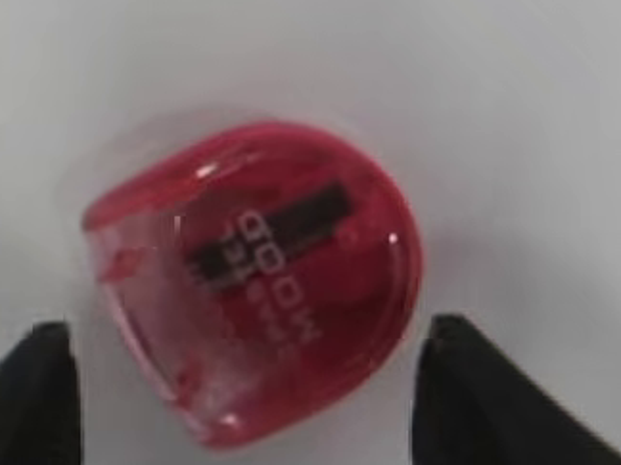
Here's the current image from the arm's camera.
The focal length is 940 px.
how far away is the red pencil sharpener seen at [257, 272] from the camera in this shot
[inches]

5 in

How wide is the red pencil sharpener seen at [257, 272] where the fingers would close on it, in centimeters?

4 cm

